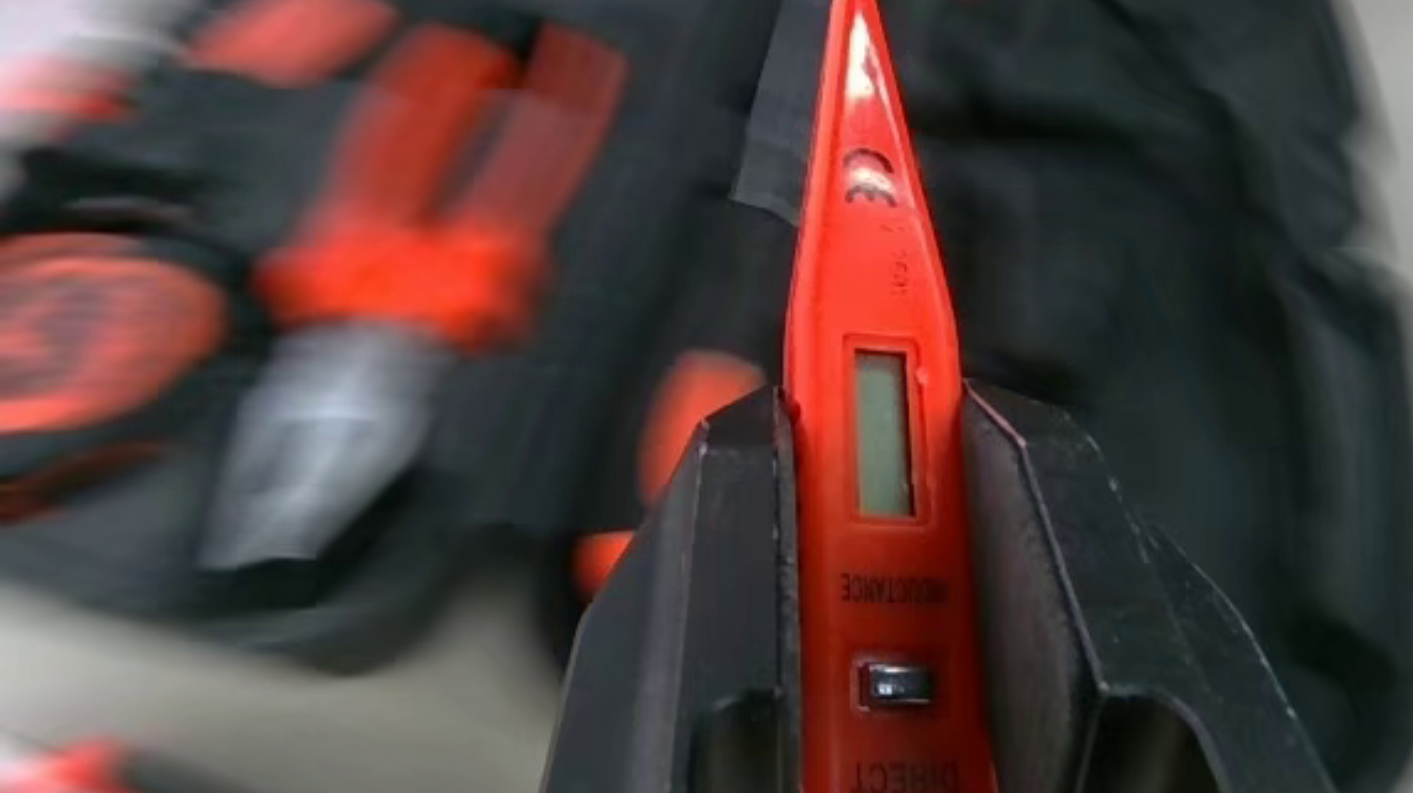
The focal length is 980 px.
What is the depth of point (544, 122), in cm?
21.3
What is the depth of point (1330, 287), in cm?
17.9
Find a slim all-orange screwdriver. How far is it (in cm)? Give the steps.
Location: (870, 428)
Opposite edges: (794, 418), (962, 414)
Size in the image = sqrt((962 - 794)^2 + (418 - 414)^2) = 168 px
Real size ≈ 1.5 cm
Depth = focal length * real size / size in the image = 980 * 1.5 / 168 = 8.8 cm
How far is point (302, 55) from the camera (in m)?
0.23
